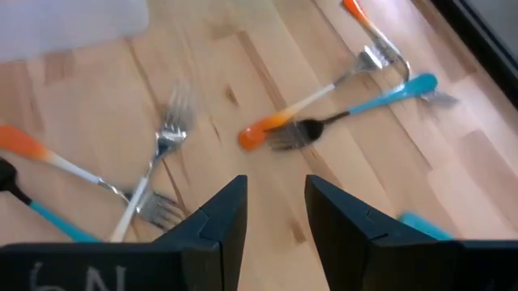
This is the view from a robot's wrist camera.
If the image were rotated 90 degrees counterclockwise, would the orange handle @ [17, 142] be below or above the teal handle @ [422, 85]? below
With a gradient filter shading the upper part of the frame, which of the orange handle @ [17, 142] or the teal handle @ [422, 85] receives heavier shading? the teal handle
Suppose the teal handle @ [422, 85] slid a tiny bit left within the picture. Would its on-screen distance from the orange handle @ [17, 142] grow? no
